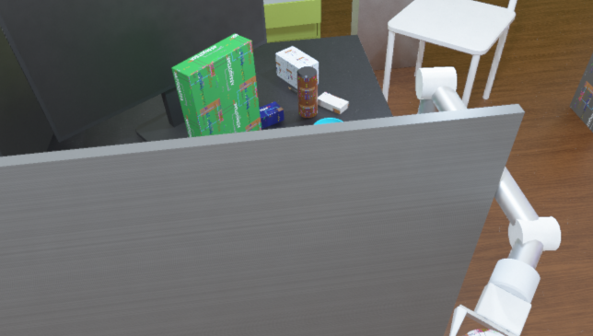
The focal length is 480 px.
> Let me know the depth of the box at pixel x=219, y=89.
40.9 in
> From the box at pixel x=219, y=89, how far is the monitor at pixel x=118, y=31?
9.8 in
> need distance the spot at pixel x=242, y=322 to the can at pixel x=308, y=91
23.7 in
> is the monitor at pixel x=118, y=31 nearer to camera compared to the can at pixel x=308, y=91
Yes
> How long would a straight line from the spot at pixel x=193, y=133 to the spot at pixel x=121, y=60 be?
9.0 in
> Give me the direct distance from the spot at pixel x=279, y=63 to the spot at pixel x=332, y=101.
8.7 in
